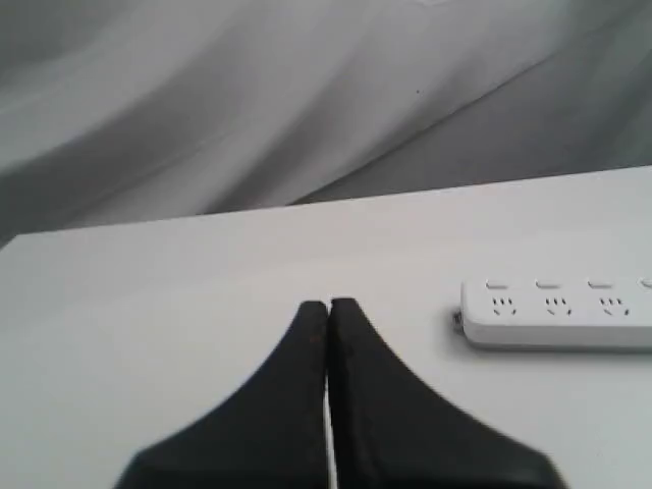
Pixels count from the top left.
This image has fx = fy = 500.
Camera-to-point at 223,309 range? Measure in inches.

21 inches

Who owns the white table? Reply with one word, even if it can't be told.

Unknown

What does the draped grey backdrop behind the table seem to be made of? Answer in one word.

Fabric

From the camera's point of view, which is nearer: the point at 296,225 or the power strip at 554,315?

The power strip at 554,315

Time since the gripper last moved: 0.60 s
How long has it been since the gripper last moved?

It has been 0.60 s since the gripper last moved.

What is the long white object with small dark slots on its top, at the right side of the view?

A power strip

